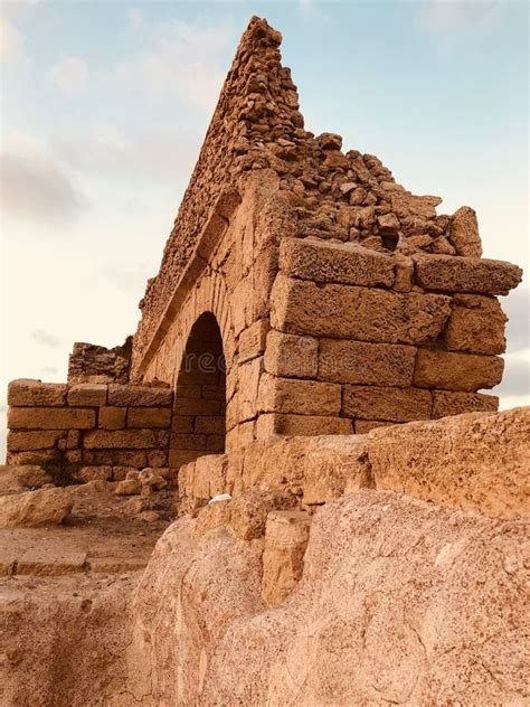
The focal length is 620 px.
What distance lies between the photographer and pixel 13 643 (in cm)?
284

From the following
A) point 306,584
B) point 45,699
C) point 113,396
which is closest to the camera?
point 306,584

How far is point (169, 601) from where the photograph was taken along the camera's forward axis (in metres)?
2.71

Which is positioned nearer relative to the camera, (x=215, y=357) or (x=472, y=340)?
(x=472, y=340)

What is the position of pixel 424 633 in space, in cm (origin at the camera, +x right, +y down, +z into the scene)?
(33, 58, 129)

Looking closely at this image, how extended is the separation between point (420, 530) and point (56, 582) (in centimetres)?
301

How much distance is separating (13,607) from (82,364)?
50.2ft

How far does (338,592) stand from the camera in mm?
1674

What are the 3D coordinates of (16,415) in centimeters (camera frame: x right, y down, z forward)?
(-347, 86, 863)

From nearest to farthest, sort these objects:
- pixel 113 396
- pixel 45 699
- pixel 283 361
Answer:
pixel 45 699, pixel 283 361, pixel 113 396

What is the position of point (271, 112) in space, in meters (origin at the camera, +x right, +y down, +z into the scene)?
(0.06, -2.43, 6.25)

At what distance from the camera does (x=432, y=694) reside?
118 cm

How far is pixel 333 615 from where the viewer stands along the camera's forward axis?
1623mm

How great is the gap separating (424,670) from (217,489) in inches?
110

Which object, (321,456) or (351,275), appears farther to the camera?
(351,275)

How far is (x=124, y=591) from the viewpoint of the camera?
333 centimetres

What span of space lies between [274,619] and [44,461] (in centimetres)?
746

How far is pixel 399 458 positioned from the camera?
5.76ft

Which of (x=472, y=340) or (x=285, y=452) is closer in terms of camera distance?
(x=285, y=452)

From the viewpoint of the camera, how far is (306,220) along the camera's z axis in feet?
16.6

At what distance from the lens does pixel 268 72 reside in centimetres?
641

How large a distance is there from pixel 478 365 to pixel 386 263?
3.52ft

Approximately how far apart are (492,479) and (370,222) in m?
4.11
